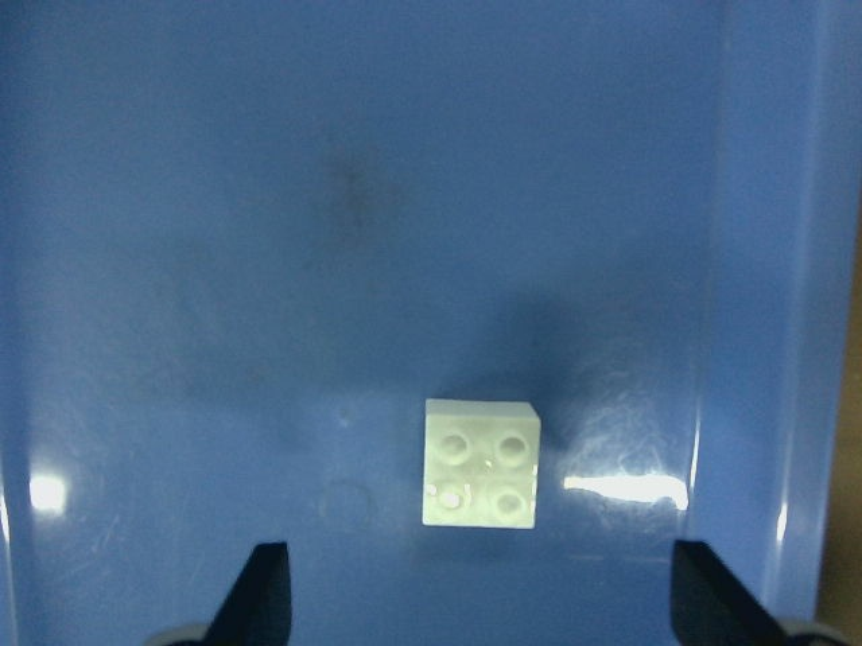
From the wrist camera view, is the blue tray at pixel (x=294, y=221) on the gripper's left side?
yes

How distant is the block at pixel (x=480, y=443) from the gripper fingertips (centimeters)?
approx. 4.3 cm

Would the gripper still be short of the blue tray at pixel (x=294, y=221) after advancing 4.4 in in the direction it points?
no

